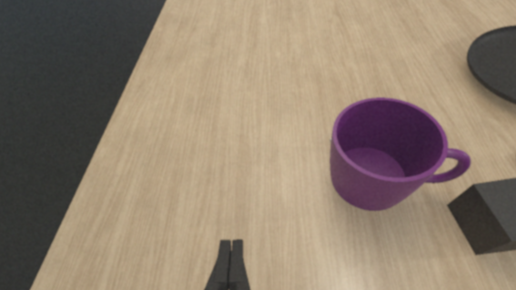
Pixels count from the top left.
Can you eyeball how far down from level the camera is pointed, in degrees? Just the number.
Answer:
54
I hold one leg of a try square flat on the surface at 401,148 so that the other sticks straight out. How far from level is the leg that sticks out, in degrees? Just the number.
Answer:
6
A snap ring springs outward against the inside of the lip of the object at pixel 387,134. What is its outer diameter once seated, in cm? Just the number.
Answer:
9.2
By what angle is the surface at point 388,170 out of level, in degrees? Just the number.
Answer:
0
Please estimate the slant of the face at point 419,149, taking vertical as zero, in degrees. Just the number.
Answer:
4
